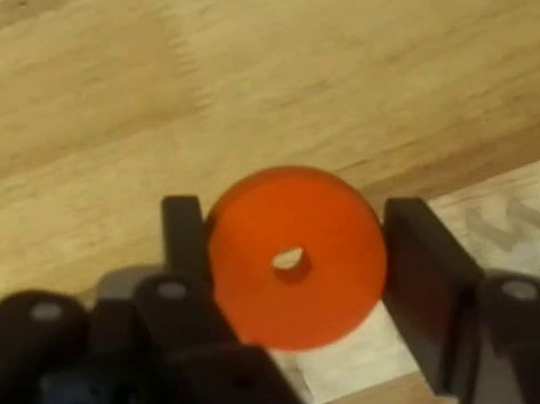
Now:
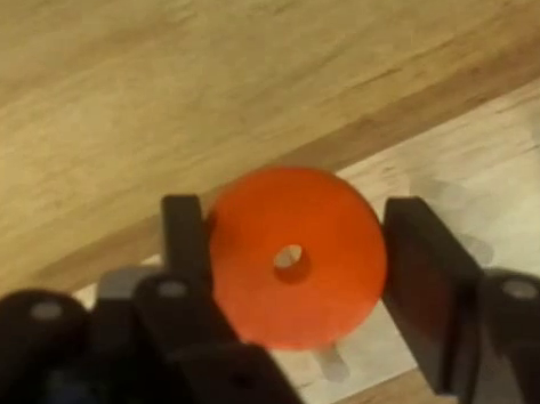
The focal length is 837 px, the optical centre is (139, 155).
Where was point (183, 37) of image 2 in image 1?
[203, 119]
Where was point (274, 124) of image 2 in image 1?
hidden
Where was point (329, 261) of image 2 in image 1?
moved
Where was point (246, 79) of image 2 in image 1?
[250, 158]
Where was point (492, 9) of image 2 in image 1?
[447, 120]
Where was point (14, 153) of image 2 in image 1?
[57, 201]
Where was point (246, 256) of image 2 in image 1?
moved
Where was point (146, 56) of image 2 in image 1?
[172, 132]
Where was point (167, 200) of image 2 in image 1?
on the gripper
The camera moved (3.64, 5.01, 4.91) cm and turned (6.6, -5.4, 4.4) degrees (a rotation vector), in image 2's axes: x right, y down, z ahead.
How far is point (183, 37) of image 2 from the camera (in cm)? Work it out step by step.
In image 1: (203, 119)
Lens distortion: small
Corrected for the turn = (203, 119) rotated by (-6.6, 5.4, -4.4) degrees = (284, 208)
Parallax in y = 208 - 37 = 171 px
Pixels from centre = 208 - 155 = 53 px
Depth = (focal length × move down - pixels from centre × move ahead) / parallax = (837 × 5.01 - 53 × 4.91) / 171 = (4193.37 - 260.23) / 171 = 3933.14 / 171 = 23.0 cm
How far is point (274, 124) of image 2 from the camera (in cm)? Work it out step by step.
In image 1: hidden, so can't triangulate
Estimated depth ≈ 22.6 cm
